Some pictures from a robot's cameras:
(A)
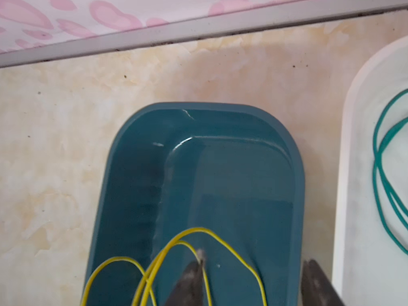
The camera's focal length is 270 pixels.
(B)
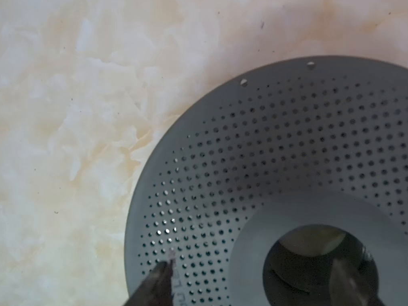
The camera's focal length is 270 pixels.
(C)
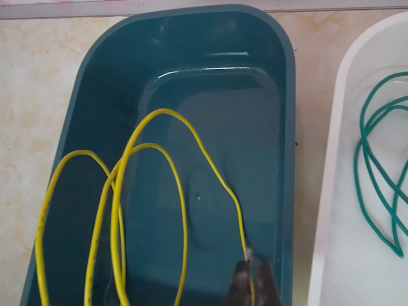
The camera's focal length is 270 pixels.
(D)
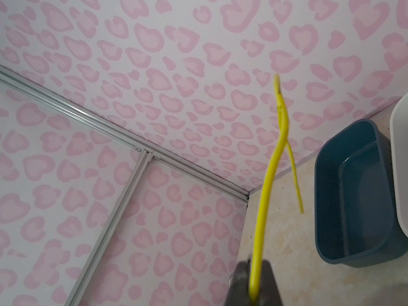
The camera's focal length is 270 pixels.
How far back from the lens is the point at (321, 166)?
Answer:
About 568 millimetres.
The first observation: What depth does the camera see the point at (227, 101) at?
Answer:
About 261 millimetres.
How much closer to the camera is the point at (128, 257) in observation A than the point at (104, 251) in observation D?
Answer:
571 millimetres.
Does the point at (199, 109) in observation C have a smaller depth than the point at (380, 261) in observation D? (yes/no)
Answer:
Yes.
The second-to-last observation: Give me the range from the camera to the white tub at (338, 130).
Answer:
About 138 millimetres.
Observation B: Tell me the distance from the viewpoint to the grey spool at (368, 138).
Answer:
About 105 millimetres.
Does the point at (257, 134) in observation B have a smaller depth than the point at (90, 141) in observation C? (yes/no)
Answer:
Yes.
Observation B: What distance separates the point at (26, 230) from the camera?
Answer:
About 264 millimetres.
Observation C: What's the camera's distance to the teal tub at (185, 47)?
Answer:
About 227 millimetres.
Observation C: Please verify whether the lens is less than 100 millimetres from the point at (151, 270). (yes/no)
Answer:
No.
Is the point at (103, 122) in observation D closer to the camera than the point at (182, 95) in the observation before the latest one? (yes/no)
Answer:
No.
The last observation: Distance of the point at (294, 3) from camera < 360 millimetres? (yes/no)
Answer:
No.
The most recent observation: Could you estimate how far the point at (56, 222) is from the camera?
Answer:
About 844 millimetres.
